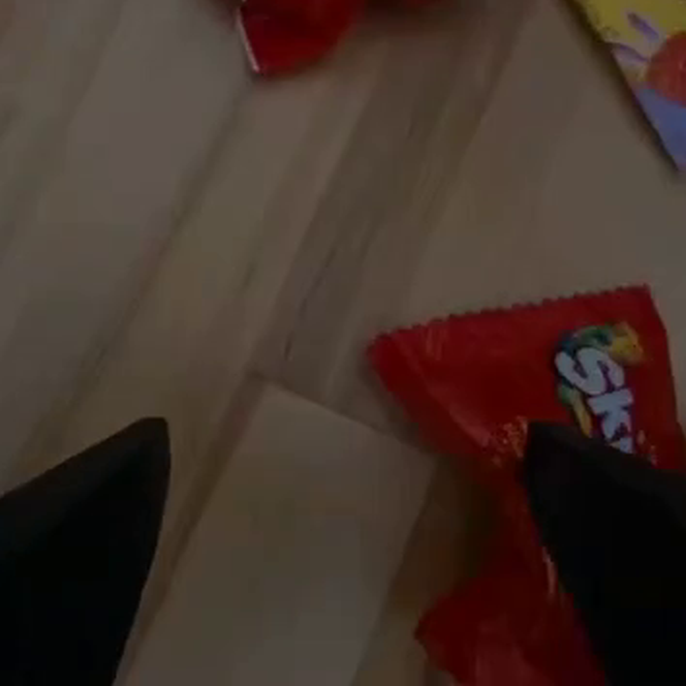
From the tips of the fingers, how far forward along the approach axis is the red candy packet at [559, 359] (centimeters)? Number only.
2.1
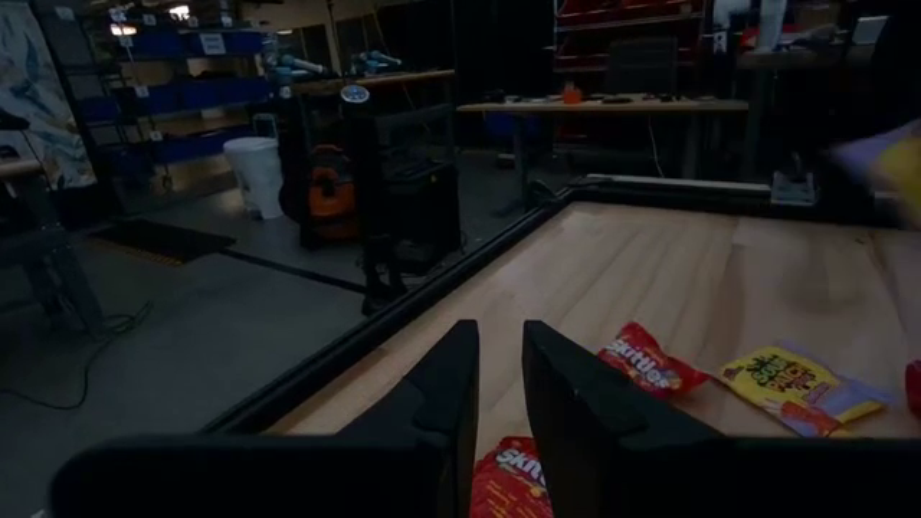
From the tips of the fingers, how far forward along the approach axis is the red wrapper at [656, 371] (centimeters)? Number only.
19.6
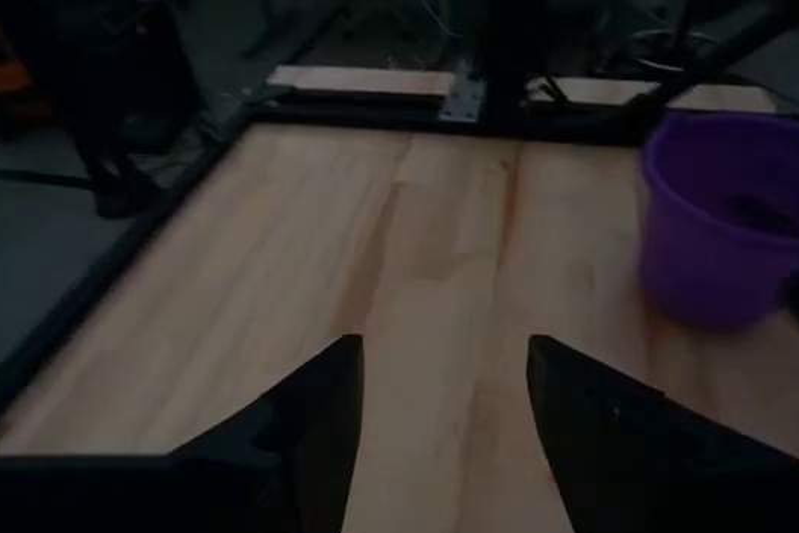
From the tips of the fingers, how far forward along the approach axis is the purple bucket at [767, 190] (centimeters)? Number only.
32.5
